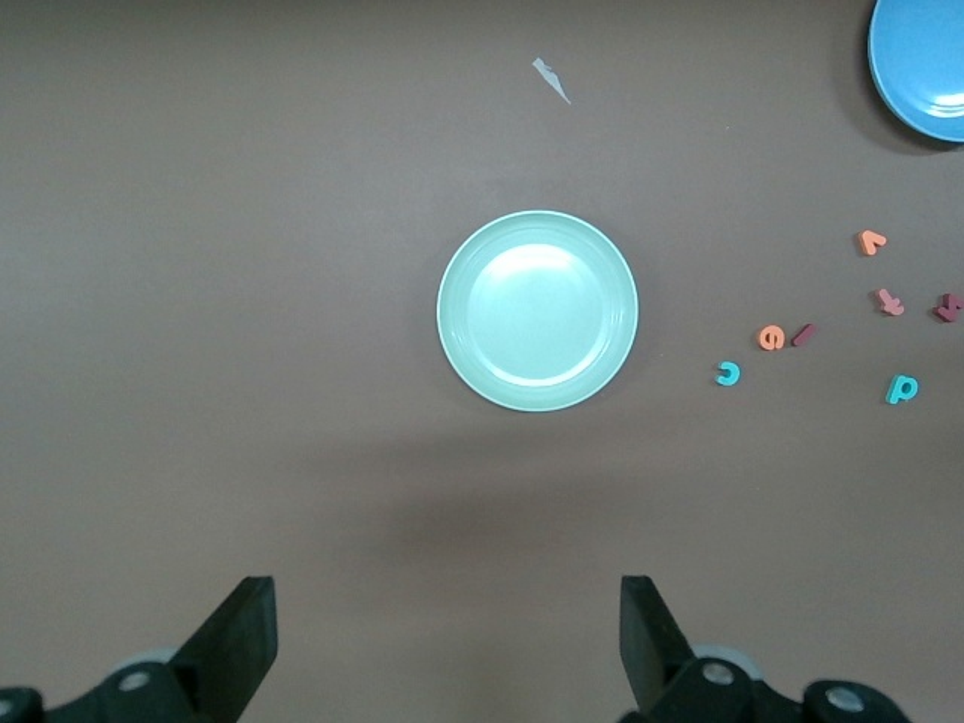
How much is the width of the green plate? 19.7 cm
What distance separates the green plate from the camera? 58.8 cm
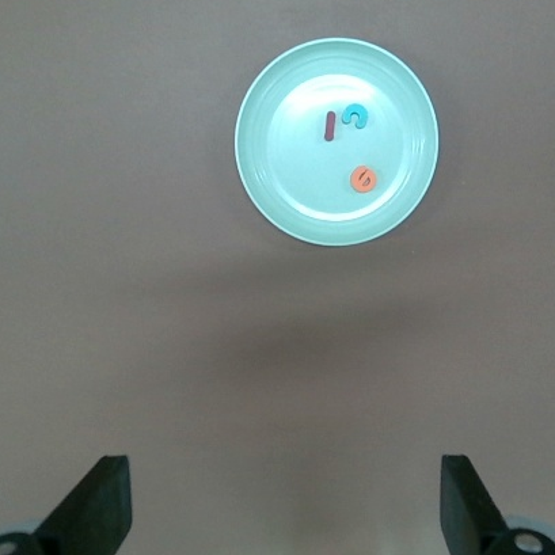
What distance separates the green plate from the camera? 53.0 cm
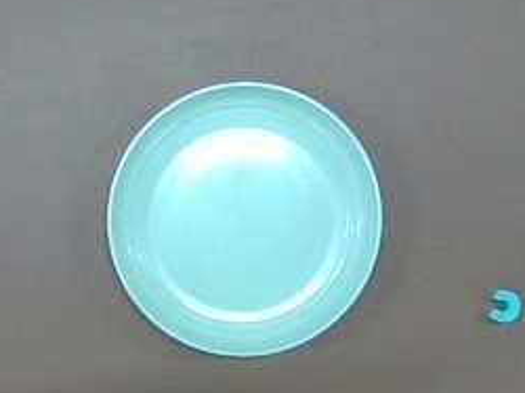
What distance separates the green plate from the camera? 60.3 cm
